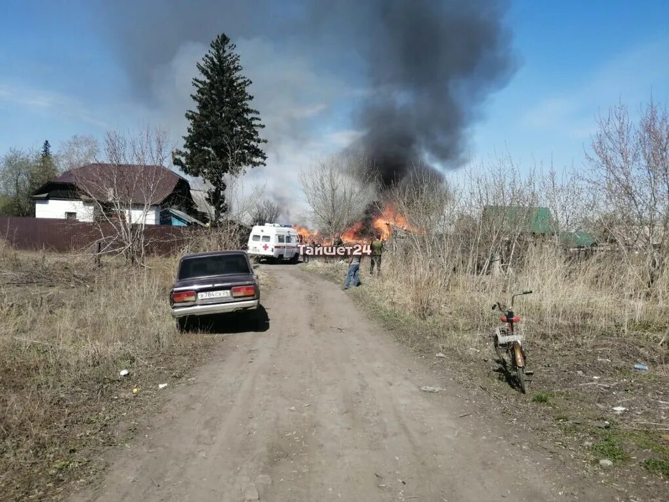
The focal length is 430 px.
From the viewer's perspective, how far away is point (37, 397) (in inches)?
193

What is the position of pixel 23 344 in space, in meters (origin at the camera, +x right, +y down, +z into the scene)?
(-5.02, 1.50, 6.89)

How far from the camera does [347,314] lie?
434 inches

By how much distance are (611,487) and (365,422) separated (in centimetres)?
223

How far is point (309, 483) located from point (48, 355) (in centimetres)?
519

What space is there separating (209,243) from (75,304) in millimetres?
6964

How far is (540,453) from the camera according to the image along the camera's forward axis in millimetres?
3889

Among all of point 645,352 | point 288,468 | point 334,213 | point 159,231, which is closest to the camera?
point 288,468

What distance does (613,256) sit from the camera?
11.2 metres

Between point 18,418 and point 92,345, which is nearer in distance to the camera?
point 18,418

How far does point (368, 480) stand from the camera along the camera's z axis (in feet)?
11.3

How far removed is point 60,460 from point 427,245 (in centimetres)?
1115

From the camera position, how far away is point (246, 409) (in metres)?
4.96

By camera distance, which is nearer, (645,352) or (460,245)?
(645,352)

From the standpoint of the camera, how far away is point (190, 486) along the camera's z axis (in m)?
3.34

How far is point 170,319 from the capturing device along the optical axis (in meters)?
9.11

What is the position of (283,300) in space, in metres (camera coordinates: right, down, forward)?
(-1.57, 1.52, 13.01)

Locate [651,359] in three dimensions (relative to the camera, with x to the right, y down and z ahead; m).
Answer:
(4.78, 1.64, 6.43)

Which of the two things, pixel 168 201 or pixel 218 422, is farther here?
pixel 168 201

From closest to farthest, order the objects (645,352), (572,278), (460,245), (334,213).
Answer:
(645,352), (572,278), (460,245), (334,213)

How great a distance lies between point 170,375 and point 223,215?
19110 mm

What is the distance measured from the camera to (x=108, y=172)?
17391 millimetres

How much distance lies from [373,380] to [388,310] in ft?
15.7
